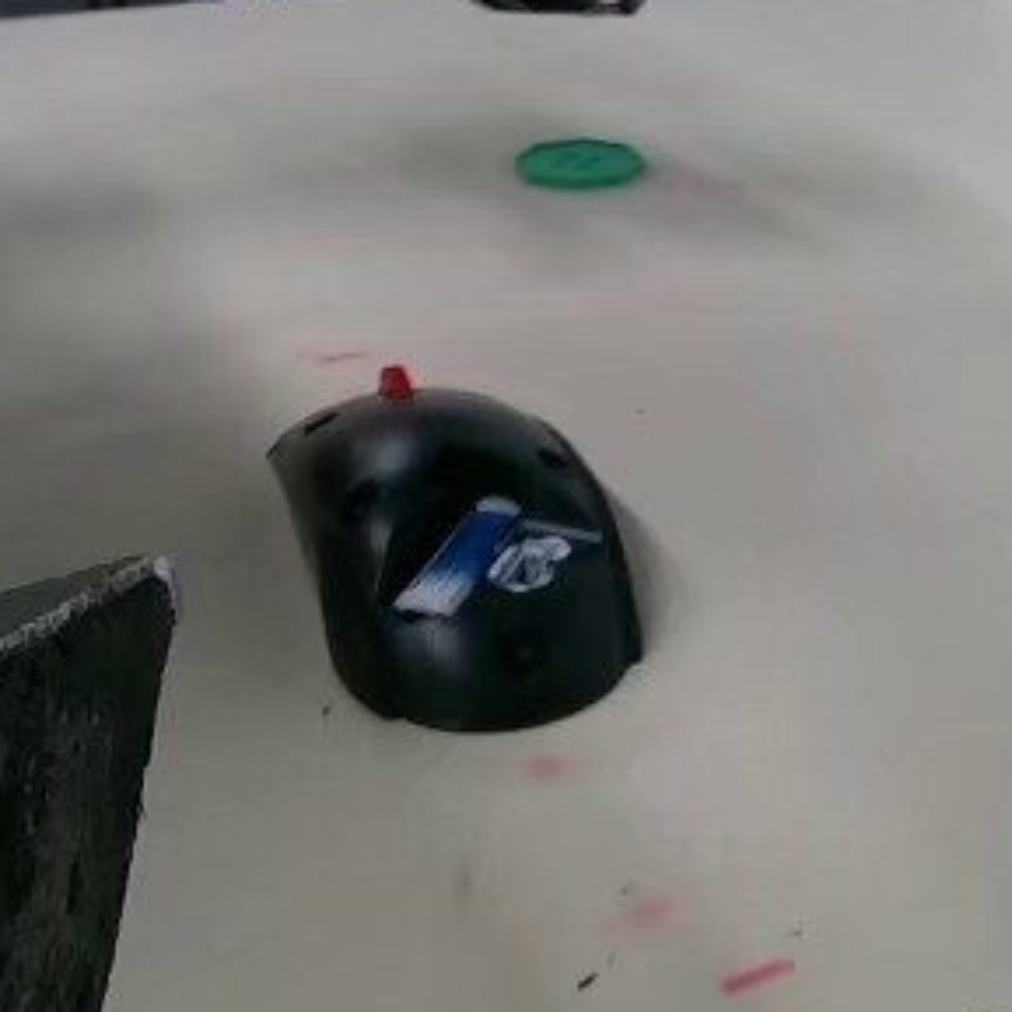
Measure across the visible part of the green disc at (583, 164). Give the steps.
Real size ≈ 4.7 cm
Edges: (520, 164), (646, 164)
Size in the image = 646 − 520 = 126 px
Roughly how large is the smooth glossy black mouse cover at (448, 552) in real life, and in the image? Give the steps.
Real size ≈ 5.7 cm
Edges: (319, 593), (607, 504)
Size in the image = √((607 − 319)² + (593 − 504)²) = 301 px
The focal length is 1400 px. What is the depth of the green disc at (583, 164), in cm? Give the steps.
Distance from the camera = focal length × real size ÷ size in the image = 1400 × 4.7 ÷ 126 = 52.2 cm
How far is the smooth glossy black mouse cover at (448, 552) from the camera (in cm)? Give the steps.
Distance from the camera = focal length × real size ÷ size in the image = 1400 × 5.7 ÷ 301 = 26.5 cm
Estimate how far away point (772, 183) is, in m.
0.522
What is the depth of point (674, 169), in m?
0.535
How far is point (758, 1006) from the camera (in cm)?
19.8
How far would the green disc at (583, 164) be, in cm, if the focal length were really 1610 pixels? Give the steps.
Distance from the camera = focal length × real size ÷ size in the image = 1610 × 4.7 ÷ 126 = 60.1 cm
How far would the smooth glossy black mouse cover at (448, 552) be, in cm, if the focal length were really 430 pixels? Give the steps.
Distance from the camera = focal length × real size ÷ size in the image = 430 × 5.7 ÷ 301 = 8.1 cm
